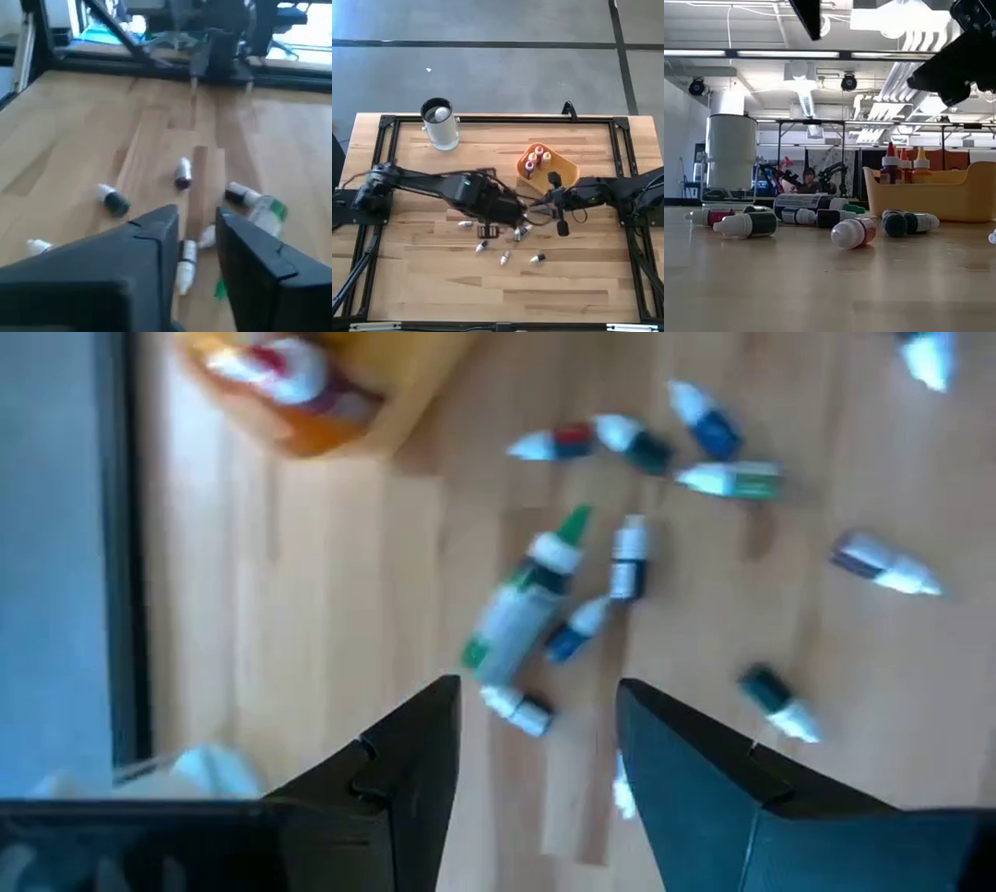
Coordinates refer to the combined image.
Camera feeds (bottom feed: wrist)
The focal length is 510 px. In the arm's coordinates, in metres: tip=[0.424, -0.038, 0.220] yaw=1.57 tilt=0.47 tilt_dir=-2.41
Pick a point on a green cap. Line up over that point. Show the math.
Green cap: pixel (575, 526)
Where the gripper would land: (629, 644)
Error right in the image ~ -0.029 m
Error up in the image ~ 0.070 m
Image right, in the arm's axes = (cos(yaw), sin(yaw)) = (cos(1.57), sin(1.57)) = (0.001, 1.000)
Image up, in the arm's axes = (-sin(yaw), cos(yaw)) = (-1.000, 0.001)
Move = error right * image right + error up * image up = -0.029 * (0.001, 1.000) + 0.070 * (-1.000, 0.001) = (-0.070, -0.029) m
Target = tip + move = (0.424, -0.038) + (-0.070, -0.029) = (0.354, -0.067) m
Distance to move = sqrt((-0.070)**2 + (-0.029)**2) = 0.076 m
Lined up before moving (within 0.02 m)? 0.076 >= 0.02, so no
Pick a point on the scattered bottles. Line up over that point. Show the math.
Scattered bottles: pixel (623, 566)
Where the gripper would land: (629, 644)
Error right in the image ~ -0.002 m
Error up in the image ~ 0.046 m
Image right, in the arm's axes = (cos(yaw), sin(yaw)) = (cos(1.57), sin(1.57)) = (0.001, 1.000)
Image up, in the arm's axes = (-sin(yaw), cos(yaw)) = (-1.000, 0.001)
Move = error right * image right + error up * image up = -0.002 * (0.001, 1.000) + 0.046 * (-1.000, 0.001) = (-0.046, -0.002) m
Target = tip + move = (0.424, -0.038) + (-0.046, -0.002) = (0.378, -0.040) m
Distance to move = sqrt((-0.046)**2 + (-0.002)**2) = 0.046 m
Lined up before moving (within 0.02 m)? 0.046 >= 0.02, so no
